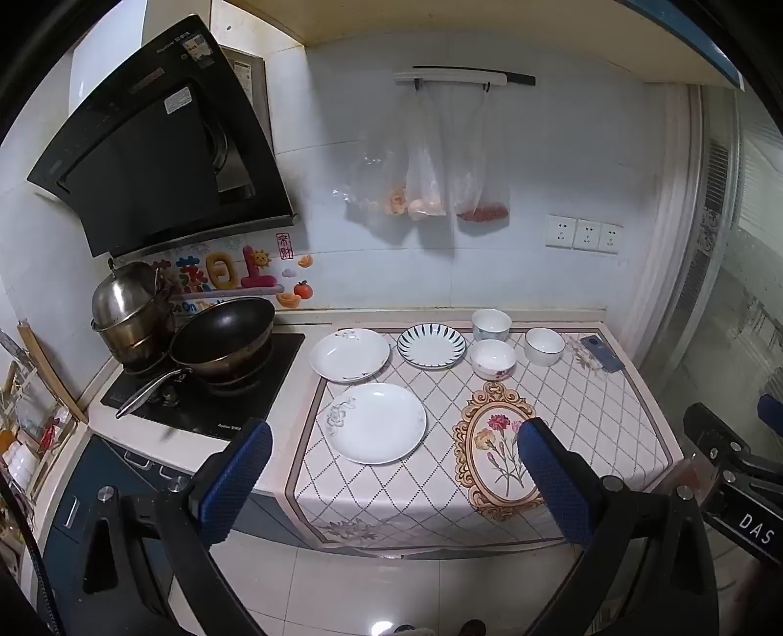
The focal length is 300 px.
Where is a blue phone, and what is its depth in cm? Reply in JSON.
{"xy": [603, 353], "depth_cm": 72.2}
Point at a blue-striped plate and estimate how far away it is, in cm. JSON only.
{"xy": [431, 345], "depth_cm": 81.2}
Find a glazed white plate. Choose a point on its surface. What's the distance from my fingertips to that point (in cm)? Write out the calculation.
Where the fingertips would meet: pixel (394, 410), depth ≈ 13.1 cm
Glazed white plate: pixel (376, 422), depth ≈ 61.3 cm
Forward = object depth − fingertip depth = 61.3 − 13.1 = 48.2 cm
Right of the fingertips ≈ -4.0 cm
Down from the fingertips ≈ 15.5 cm
Distance = √(forward² + right² + down²) = √(48.2² + (-4.0)² + 15.5²) = 50.8 cm
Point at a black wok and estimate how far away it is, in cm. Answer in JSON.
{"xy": [223, 338], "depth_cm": 77.1}
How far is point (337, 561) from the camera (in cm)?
93.1
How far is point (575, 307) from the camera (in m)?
0.850
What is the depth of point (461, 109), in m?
0.542
